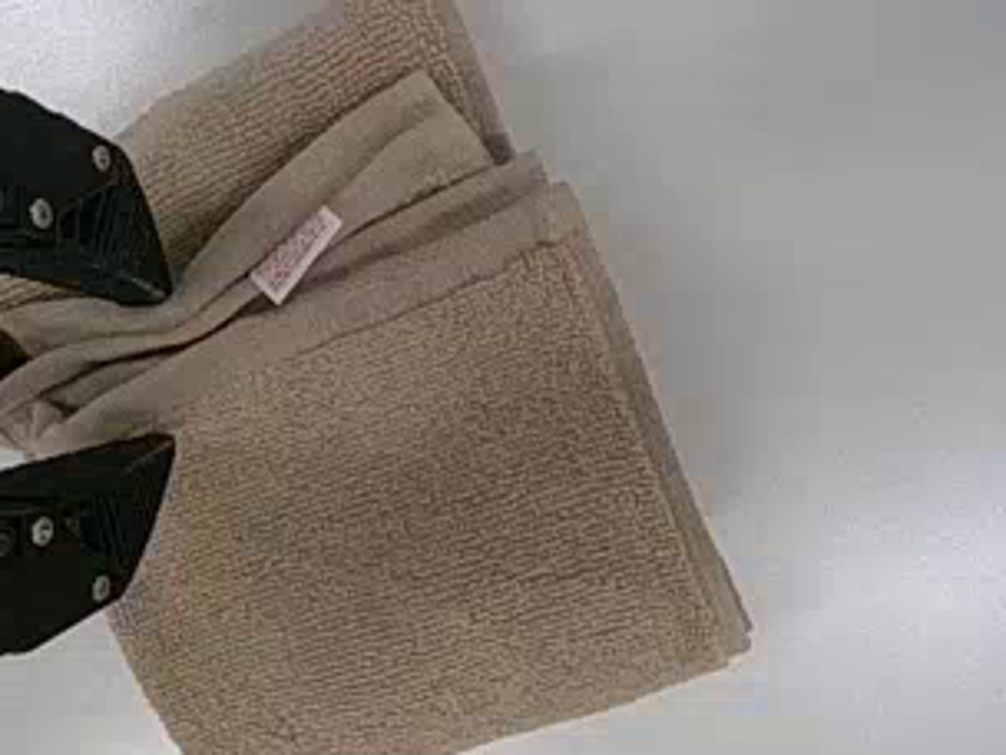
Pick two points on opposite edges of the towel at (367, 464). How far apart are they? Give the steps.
Actual size ~ 21.6 cm
Edges: (150, 107), (527, 726)
Apparent size = sqrt((527 - 150)**2 + (726 - 107)**2) = 725 px
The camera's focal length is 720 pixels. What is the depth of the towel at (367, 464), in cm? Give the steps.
Depth = focal length * actual size / apparent size = 720 * 21.6 / 725 = 21.5 cm
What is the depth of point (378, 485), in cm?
21.4
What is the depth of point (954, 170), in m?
0.22
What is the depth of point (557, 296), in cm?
19.6
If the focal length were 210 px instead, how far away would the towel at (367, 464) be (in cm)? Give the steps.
Depth = focal length * actual size / apparent size = 210 * 21.6 / 725 = 6.3 cm
